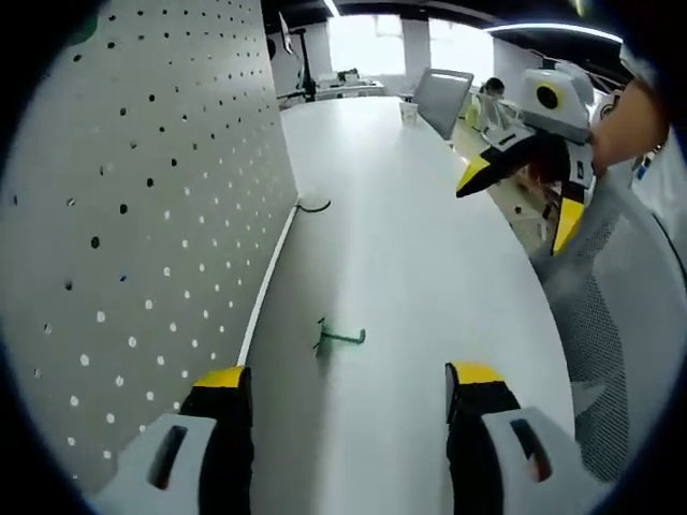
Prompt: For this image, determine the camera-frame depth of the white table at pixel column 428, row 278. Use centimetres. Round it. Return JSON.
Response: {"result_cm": 25}

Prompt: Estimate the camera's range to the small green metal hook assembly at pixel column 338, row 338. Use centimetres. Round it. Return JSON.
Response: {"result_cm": 21}

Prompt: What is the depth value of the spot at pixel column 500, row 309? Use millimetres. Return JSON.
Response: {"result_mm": 208}

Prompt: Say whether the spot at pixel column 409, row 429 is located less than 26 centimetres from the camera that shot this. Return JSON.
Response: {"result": true}

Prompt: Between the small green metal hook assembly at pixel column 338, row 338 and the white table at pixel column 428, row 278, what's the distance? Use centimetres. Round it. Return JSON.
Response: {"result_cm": 12}

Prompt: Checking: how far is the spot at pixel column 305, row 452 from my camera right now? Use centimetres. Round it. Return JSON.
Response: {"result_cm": 14}

